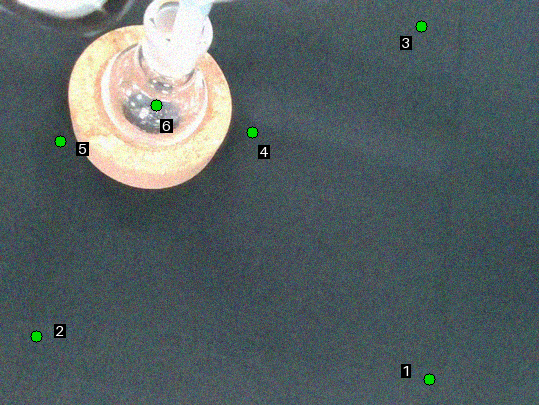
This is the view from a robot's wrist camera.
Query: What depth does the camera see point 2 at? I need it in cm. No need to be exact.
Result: Estimated at 25 centimeters.
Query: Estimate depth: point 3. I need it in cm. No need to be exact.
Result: 36 centimeters from the camera.
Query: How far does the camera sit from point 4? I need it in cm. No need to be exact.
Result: About 30 centimeters from the camera.
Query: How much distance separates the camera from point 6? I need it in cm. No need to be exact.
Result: 24 centimeters.
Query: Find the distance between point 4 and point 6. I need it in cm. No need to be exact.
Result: My estimate is 7 centimeters.
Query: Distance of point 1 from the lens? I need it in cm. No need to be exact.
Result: Point 1 sits about 31 centimeters away.
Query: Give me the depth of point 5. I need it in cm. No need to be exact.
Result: The depth is 27 centimeters.
